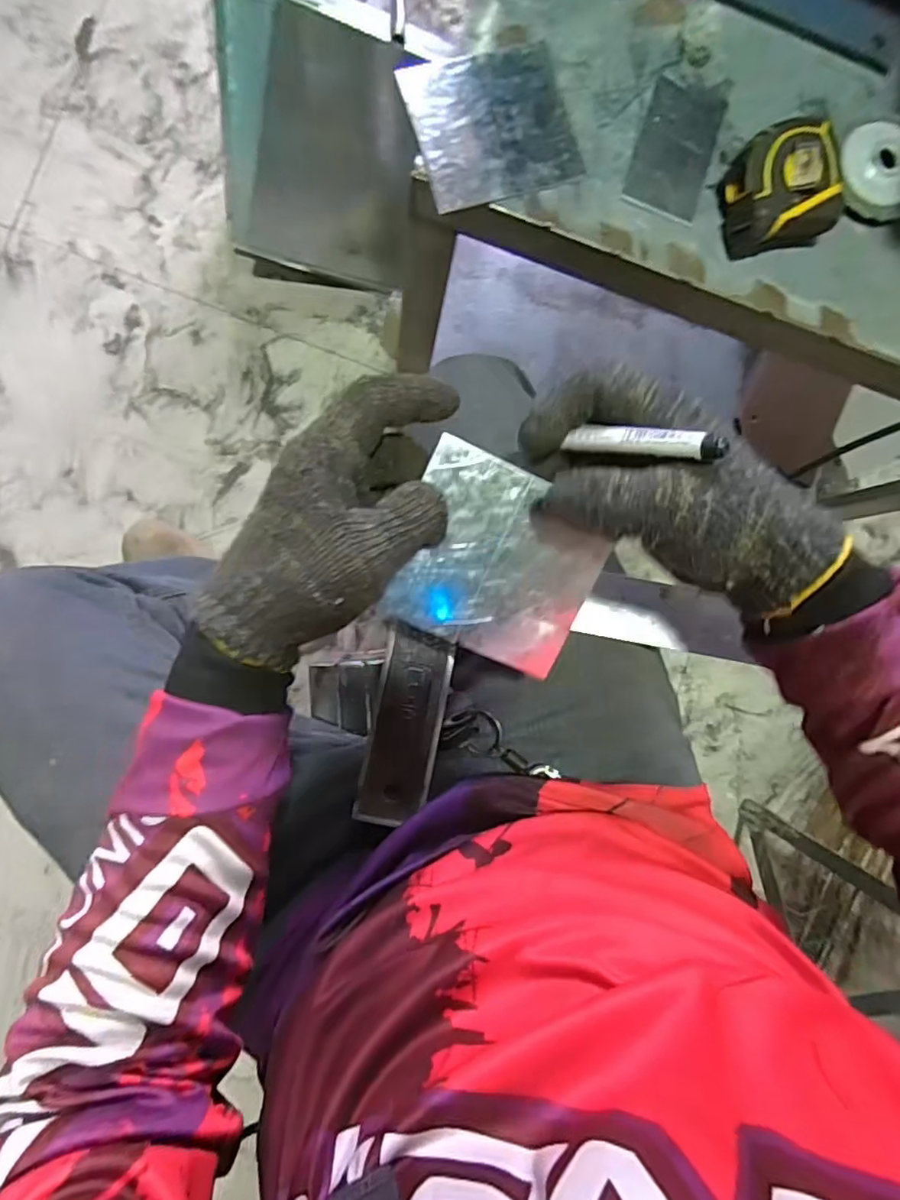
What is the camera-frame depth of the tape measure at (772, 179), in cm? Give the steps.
Edges: (787, 119), (787, 249)
Real span parallel to the image plane: about 9.0 cm
Span in the image = 249 - 119 = 130 px
Focal length: about 590 px
Distance from the camera = focal length * real span / span in the image = 590 * 9.0 / 130 = 40.8 cm
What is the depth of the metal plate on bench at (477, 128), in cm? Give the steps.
Edges: (469, 55), (515, 198)
Real span parallel to the image plane: about 10.3 cm
Span in the image = sqrt((515 - 469)^2 + (198 - 55)^2) = 150 px
Distance from the camera = focal length * real span / span in the image = 590 * 10.3 / 150 = 40.5 cm
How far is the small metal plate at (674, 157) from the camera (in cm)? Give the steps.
Edges: (694, 83), (655, 211)
Real span parallel to the image plane: about 9.5 cm
Span in the image = sqrt((694 - 655)^2 + (211 - 83)^2) = 134 px
Distance from the camera = focal length * real span / span in the image = 590 * 9.5 / 134 = 41.8 cm
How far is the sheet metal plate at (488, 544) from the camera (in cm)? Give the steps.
Edges: (422, 474), (611, 550)
Real span parallel to the image plane: about 11.0 cm
Span in the image = sqrt((611 - 422)^2 + (550 - 474)^2) = 204 px
Distance from the camera = focal length * real span / span in the image = 590 * 11.0 / 204 = 31.8 cm
